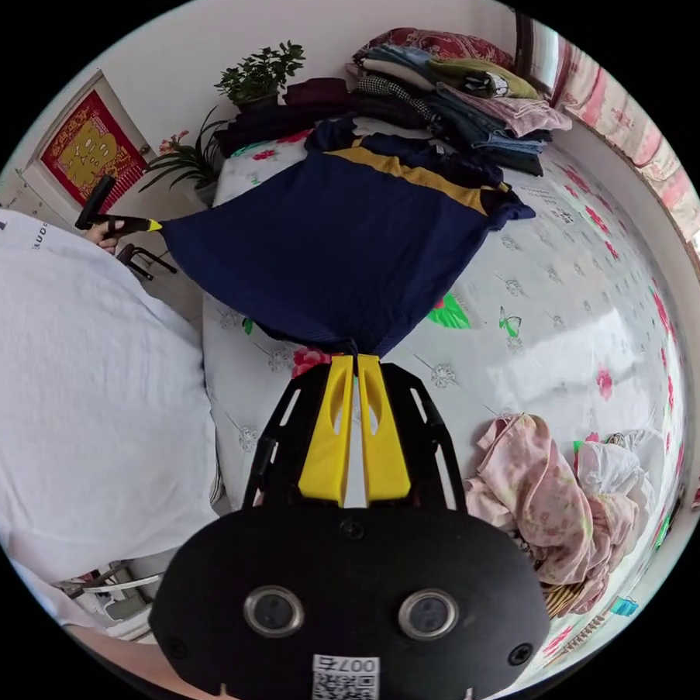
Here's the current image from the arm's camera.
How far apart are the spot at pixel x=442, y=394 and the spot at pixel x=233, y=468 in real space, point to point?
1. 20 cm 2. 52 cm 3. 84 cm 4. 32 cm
4. 32 cm
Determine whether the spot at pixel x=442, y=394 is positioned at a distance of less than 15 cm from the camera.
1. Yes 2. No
2. No
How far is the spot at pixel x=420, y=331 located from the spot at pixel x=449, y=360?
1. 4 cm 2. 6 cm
2. 6 cm
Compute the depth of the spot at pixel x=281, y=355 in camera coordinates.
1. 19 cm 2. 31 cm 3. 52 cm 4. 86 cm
2. 31 cm
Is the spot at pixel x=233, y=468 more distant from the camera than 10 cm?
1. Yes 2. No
1. Yes
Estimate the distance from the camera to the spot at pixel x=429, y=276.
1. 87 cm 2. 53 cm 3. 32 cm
3. 32 cm
